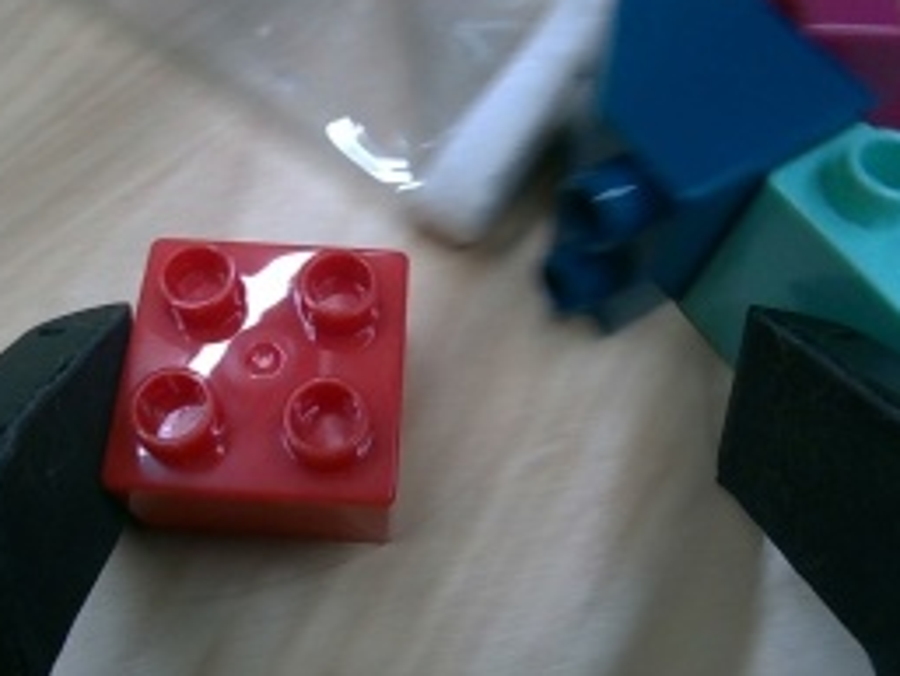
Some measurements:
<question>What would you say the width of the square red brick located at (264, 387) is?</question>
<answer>3.1 cm</answer>
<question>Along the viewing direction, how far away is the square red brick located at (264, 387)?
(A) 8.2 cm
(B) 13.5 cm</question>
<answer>A</answer>
